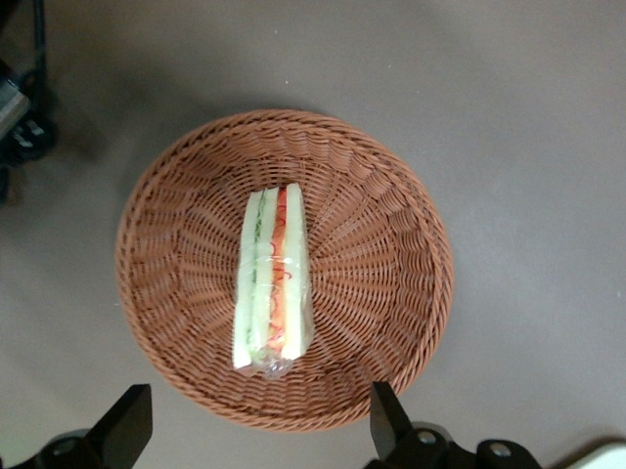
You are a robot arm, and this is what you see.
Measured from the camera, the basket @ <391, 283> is 36 cm away.
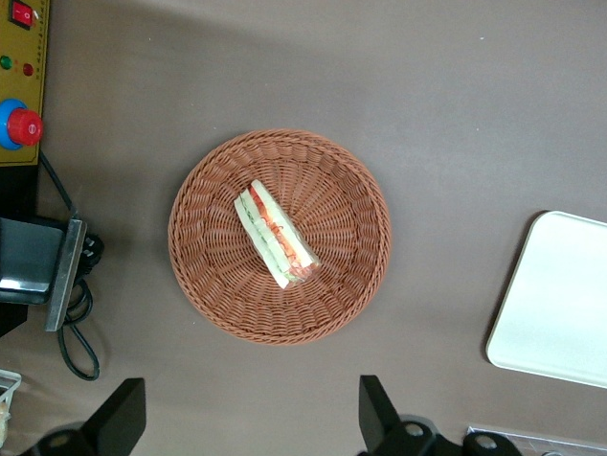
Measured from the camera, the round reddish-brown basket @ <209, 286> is 52 cm away.
